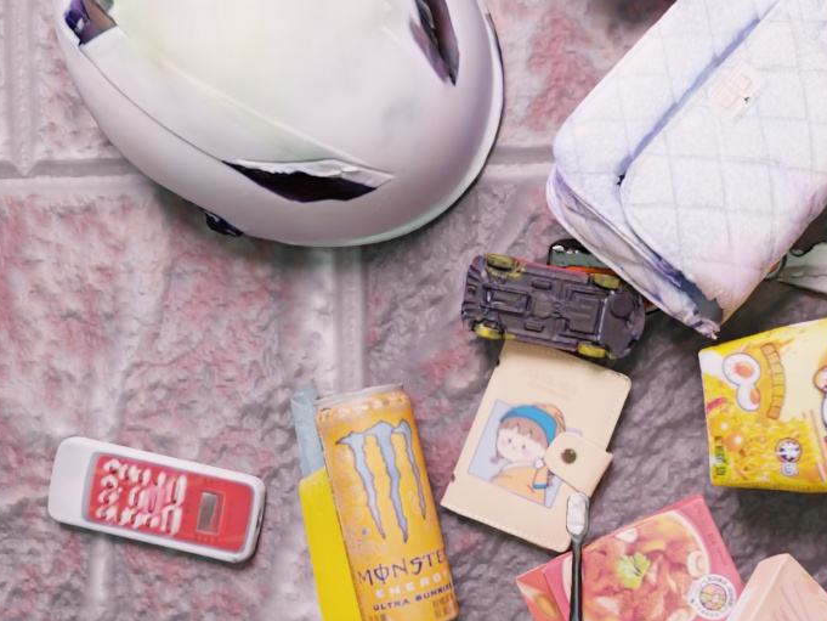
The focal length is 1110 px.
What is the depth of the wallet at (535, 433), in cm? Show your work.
Opposite edges: (575, 356), (506, 532)
Real span ~ 11.4 cm
Span in the image = sqrt((575 - 506)**2 + (532 - 356)**2) = 189 px
Depth = focal length * real span / span in the image = 1110 * 11.4 / 189 = 67.0 cm
